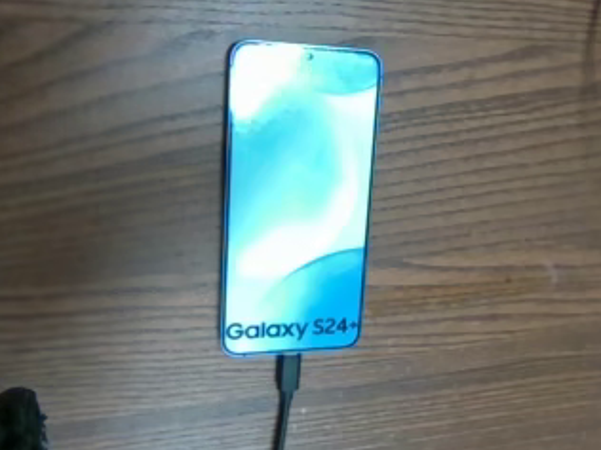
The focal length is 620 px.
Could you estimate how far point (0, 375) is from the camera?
0.30 metres

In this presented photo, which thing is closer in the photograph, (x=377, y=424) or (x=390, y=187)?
(x=390, y=187)

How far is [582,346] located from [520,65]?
188 millimetres

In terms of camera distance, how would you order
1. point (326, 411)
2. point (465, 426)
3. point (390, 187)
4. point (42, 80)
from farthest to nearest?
1. point (465, 426)
2. point (326, 411)
3. point (390, 187)
4. point (42, 80)

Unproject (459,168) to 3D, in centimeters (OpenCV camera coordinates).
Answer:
(8.9, -3.2, 33.9)

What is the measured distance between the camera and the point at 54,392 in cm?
31.3

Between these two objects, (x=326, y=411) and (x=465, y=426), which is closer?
(x=326, y=411)

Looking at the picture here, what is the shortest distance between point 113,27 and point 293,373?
195 millimetres

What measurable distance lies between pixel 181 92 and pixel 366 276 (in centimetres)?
13.4

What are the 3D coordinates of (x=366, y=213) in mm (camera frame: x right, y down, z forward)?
(35, -6, 322)

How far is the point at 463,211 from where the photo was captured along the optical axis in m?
0.35

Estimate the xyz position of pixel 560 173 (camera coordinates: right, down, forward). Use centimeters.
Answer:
(15.4, -3.1, 35.6)

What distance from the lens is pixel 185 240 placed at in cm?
31.1

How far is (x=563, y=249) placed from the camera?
0.37 metres

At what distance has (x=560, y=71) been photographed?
34.0cm

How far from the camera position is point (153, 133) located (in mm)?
295

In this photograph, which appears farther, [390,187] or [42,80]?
[390,187]

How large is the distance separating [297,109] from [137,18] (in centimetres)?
8.3

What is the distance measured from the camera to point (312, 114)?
302mm

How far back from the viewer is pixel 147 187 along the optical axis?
11.82 inches

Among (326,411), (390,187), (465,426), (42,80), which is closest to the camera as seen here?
(42,80)

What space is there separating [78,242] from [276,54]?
0.422 ft

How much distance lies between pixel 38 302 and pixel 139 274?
0.05 m
